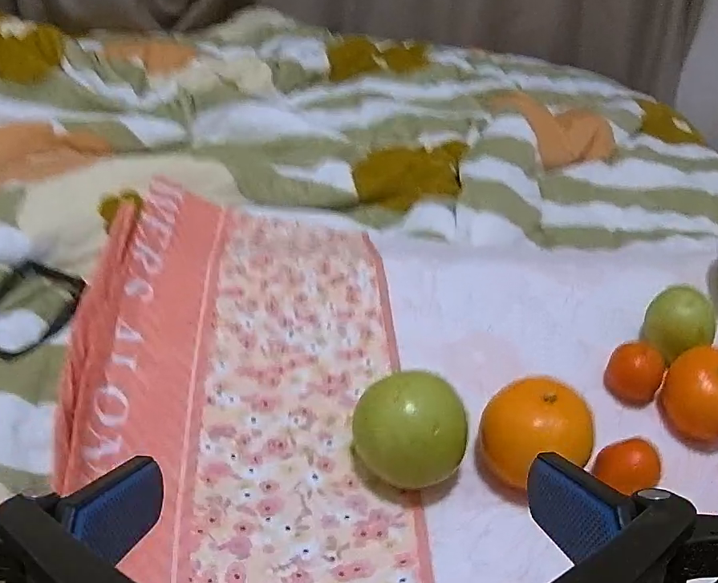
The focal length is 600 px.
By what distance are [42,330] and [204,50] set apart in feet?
2.367

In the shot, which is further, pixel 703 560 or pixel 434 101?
pixel 434 101

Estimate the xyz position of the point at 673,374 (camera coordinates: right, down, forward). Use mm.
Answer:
(186, 46, 317)

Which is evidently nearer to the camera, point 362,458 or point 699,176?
point 362,458

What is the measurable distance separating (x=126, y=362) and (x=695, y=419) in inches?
12.90

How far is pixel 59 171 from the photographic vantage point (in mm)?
728

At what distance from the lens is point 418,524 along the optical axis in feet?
0.883

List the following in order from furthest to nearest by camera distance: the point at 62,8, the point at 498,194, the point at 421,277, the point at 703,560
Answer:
the point at 62,8 > the point at 498,194 > the point at 421,277 > the point at 703,560

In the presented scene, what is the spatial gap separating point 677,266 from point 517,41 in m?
1.193

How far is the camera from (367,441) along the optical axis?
267 millimetres

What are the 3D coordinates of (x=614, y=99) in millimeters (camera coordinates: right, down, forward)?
(552, -420, 1170)

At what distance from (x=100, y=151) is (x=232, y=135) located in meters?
0.202

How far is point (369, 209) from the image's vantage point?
31.13 inches

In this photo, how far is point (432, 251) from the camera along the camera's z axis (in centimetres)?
43.4

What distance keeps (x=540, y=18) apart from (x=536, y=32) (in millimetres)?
41

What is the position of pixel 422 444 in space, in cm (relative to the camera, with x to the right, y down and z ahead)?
(2.8, 6.8, 26.1)

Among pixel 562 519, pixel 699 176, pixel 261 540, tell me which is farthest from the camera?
pixel 699 176

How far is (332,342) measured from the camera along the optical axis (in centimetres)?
35.2

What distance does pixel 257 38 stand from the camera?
3.806 feet

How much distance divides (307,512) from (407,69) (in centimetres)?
106.1

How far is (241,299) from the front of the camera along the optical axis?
371 millimetres

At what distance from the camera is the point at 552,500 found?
0.125 meters
